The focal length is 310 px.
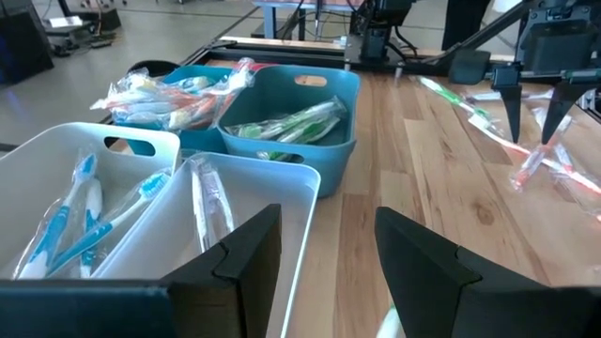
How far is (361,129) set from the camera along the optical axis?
458mm

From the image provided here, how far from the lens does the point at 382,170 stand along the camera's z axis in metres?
0.38

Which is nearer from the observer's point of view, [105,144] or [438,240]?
[438,240]

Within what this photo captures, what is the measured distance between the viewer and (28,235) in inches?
10.76

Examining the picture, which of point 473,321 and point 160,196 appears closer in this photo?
point 473,321

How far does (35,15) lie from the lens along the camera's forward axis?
2.68m

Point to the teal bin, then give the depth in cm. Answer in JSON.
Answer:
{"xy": [291, 117], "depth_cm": 37.3}

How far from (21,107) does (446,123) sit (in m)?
2.95

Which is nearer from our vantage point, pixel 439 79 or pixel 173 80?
pixel 173 80

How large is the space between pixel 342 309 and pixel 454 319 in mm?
194

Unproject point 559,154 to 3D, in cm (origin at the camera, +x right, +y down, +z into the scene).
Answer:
(34.8, -2.3, 40.7)

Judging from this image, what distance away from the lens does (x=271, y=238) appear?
83 millimetres

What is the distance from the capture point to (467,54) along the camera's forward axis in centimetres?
36.1

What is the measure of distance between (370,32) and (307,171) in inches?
17.89

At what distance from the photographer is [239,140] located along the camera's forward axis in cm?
28.7

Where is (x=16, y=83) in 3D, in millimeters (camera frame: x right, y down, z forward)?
(-2453, -759, 2583)

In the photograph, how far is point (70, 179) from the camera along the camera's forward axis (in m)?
0.30

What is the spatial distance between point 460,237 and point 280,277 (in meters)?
0.18
